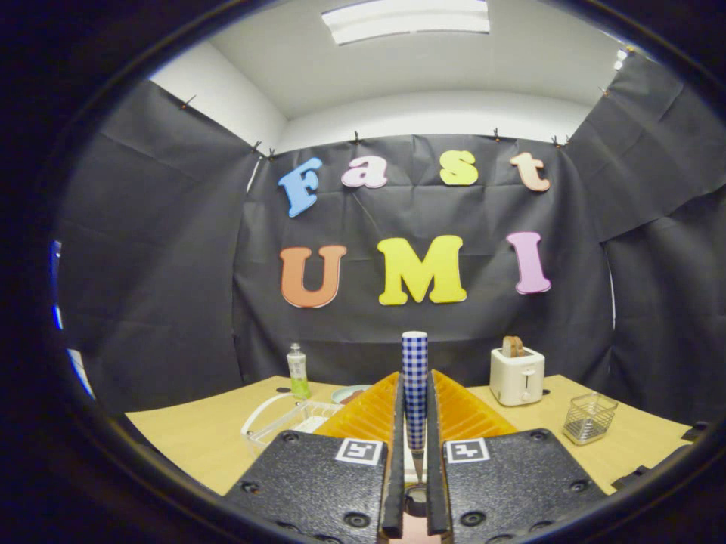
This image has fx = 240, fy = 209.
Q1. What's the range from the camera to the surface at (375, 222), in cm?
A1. 102.9 centimetres

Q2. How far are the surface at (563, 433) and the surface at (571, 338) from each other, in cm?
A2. 66.5 centimetres

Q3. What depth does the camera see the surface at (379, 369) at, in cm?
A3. 88.4 centimetres

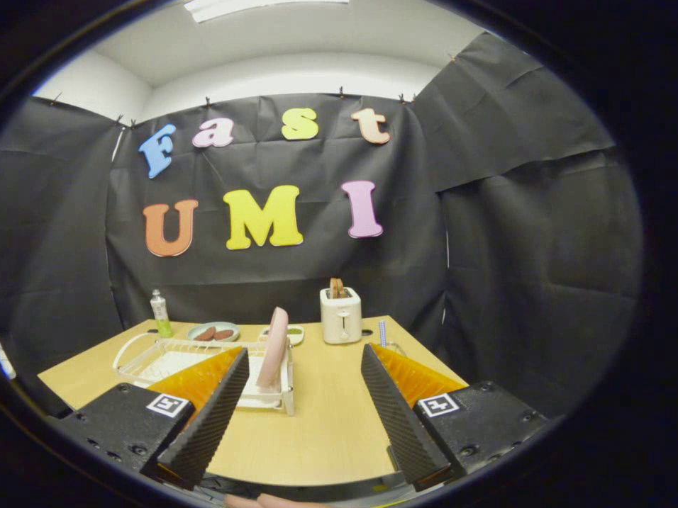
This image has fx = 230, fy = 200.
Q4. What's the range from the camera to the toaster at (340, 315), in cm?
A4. 66.5 centimetres

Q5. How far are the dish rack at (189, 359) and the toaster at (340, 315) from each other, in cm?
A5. 47.4 centimetres

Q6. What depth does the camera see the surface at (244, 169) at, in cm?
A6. 93.5 centimetres

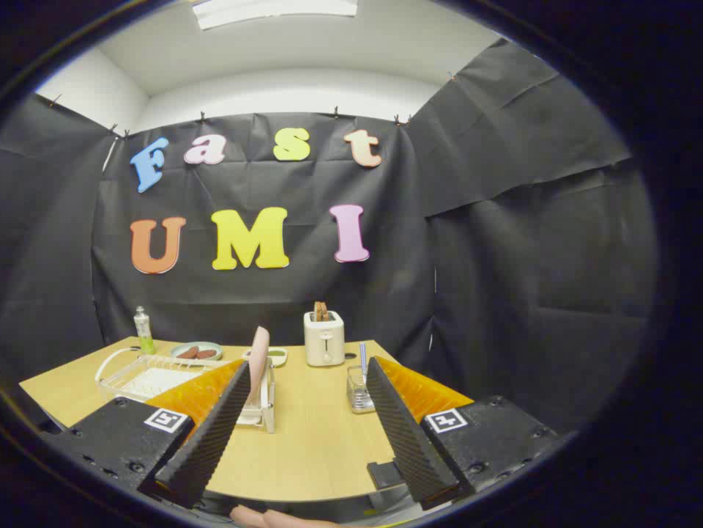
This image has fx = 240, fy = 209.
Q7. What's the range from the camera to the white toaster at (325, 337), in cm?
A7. 67.8 centimetres

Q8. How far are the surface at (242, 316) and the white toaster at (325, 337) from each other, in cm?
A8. 47.0 centimetres

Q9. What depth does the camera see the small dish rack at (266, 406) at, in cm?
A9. 32.0 centimetres

